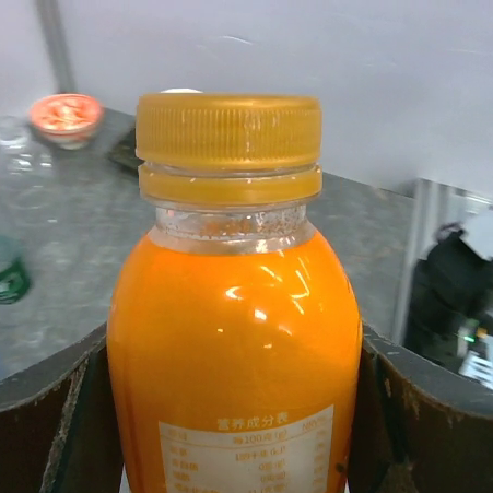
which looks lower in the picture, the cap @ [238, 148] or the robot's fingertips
In the picture, the robot's fingertips appear lower than the cap @ [238, 148].
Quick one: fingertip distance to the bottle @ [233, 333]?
It's 6.9 cm.
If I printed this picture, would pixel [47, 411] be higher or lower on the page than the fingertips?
In the picture, pixel [47, 411] appears lower than the fingertips.
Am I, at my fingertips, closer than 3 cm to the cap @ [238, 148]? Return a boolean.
false
